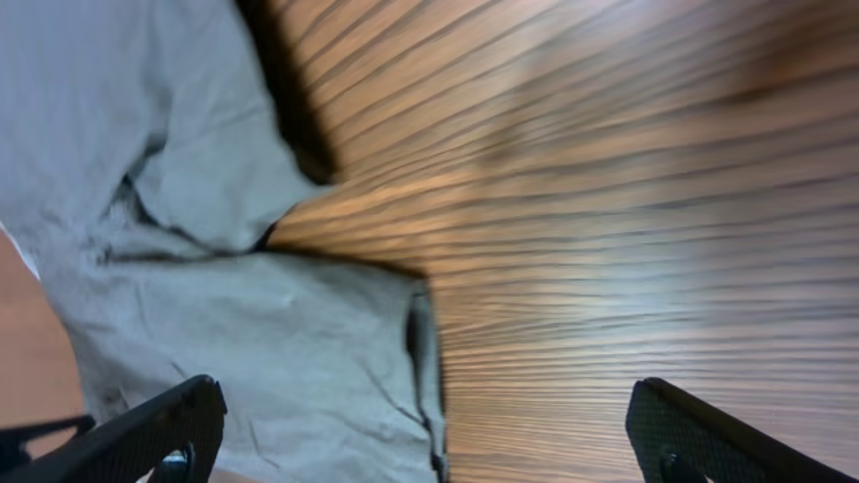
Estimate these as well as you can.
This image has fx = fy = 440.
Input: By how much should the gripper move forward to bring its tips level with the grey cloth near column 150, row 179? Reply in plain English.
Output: The gripper's remaining advance to be level with the grey cloth is 18.1 centimetres.
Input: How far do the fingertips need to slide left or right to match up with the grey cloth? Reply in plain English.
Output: Seen from the wrist camera, the grey cloth is offset from the fingertips by 16.8 centimetres left.
